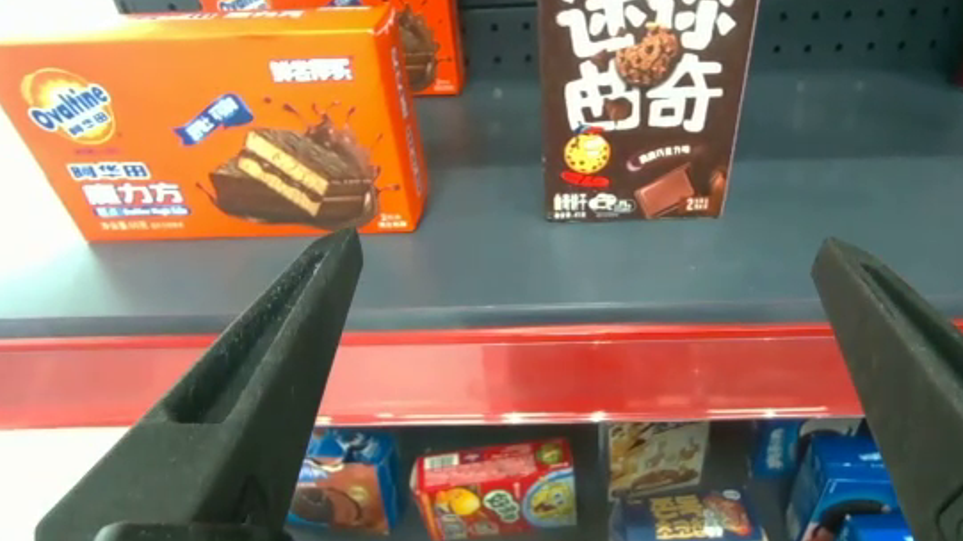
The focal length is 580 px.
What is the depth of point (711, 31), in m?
0.236
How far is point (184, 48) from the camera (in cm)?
25.0
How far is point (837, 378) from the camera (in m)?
0.246
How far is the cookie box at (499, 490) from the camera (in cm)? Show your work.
Actual size ≈ 15.8 cm
Opposite edges: (417, 500), (574, 481)
Apparent size = √((574 - 417)² + (500 - 481)²) = 158 px
Depth = focal length · actual size / apparent size = 580 · 15.8 / 158 = 58.0 cm
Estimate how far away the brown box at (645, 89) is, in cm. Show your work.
Actual size ≈ 8.6 cm
Opposite edges: (543, 89), (741, 89)
Apparent size = 741 - 543 = 198 px
Depth = focal length · actual size / apparent size = 580 · 8.6 / 198 = 25.2 cm
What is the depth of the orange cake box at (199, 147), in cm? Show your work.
Actual size ≈ 10.9 cm
Opposite edges: (196, 12), (202, 236)
Apparent size = √((202 - 196)² + (236 - 12)²) = 224 px
Depth = focal length · actual size / apparent size = 580 · 10.9 / 224 = 28.2 cm
